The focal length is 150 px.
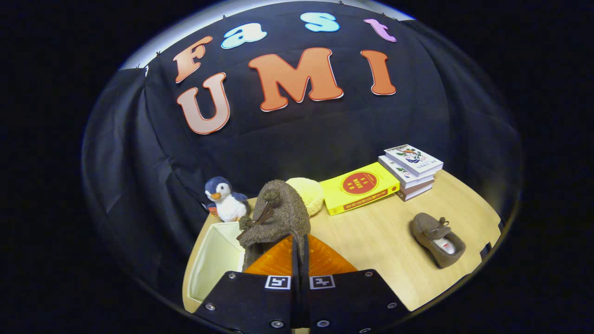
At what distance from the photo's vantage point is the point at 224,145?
665mm

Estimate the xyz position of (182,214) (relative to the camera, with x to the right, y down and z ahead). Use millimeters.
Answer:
(-739, 294, 691)

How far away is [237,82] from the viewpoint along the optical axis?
503 millimetres

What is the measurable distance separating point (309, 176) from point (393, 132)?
51.0cm

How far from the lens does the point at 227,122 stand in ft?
1.97

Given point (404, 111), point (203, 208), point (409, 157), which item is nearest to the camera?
point (409, 157)

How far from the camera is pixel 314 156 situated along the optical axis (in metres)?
0.69

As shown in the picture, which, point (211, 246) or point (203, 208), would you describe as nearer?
point (211, 246)

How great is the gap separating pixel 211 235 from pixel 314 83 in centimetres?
68.9

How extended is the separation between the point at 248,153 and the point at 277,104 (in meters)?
0.29

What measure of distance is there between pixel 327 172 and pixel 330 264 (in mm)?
661

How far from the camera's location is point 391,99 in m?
0.57

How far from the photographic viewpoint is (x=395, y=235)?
324 mm

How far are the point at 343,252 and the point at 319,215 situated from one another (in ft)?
0.57

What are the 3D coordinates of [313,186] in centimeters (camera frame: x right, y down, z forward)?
(3.5, 4.9, 47.6)

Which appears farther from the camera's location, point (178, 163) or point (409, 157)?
point (178, 163)

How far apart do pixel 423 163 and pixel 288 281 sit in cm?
61.5

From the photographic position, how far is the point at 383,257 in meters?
0.28

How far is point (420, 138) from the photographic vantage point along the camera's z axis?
2.188ft

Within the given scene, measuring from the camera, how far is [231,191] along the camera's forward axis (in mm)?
503

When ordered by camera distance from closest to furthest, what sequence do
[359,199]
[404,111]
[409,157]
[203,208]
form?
[359,199] → [409,157] → [404,111] → [203,208]

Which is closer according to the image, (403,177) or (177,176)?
(403,177)

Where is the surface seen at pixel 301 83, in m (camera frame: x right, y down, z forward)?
(-0.002, -0.417, 0.515)
